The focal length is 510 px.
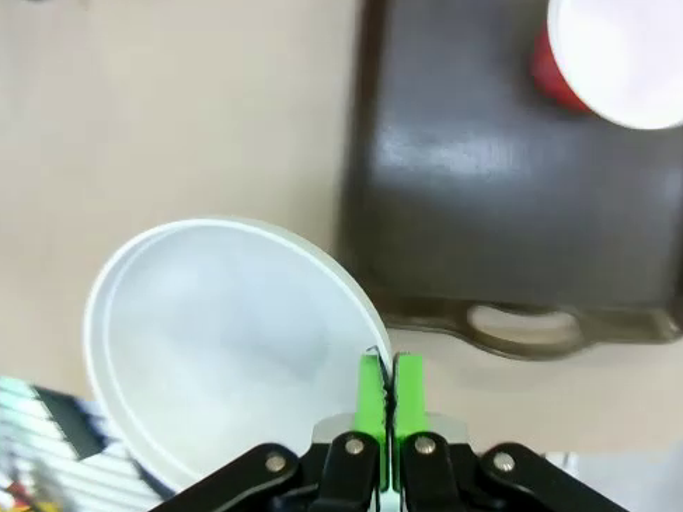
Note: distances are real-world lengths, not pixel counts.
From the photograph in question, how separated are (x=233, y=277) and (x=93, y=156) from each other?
26.8 centimetres

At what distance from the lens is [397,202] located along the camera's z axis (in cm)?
35.3

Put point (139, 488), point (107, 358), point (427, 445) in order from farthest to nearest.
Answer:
1. point (139, 488)
2. point (107, 358)
3. point (427, 445)

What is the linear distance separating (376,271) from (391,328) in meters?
0.046

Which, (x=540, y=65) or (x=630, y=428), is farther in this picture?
(x=630, y=428)

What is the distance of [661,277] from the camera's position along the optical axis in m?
0.342

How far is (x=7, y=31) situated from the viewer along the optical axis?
1.169ft

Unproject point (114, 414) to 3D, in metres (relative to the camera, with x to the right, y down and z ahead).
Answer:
(-0.093, 0.064, 0.186)

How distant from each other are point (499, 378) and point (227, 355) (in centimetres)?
25.5

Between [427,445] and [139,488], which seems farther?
[139,488]

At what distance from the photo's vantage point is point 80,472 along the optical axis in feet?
2.084

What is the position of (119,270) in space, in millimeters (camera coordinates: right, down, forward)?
(-81, 5, 174)

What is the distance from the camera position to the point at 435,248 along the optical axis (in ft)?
1.173

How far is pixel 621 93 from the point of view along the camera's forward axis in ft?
0.706

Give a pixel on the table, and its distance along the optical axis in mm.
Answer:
(183, 107), 355 mm

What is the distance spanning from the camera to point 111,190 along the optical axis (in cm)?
37.7

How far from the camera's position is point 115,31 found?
34.8 centimetres

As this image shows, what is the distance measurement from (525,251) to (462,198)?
61 millimetres
